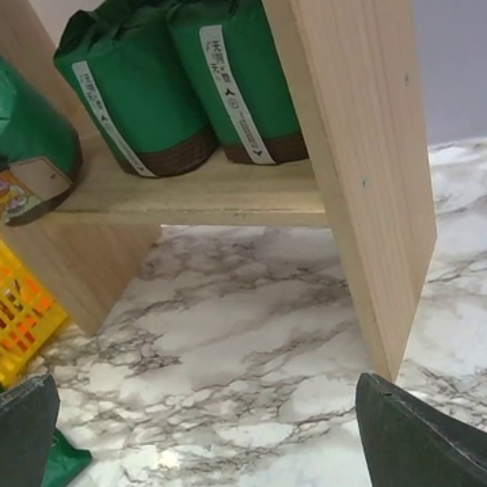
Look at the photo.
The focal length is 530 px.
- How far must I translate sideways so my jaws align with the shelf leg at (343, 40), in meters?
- 0.076 m right
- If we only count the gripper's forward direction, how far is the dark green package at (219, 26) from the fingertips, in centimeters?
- 26.7 cm
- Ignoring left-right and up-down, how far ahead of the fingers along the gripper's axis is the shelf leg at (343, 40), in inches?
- 9.2 in
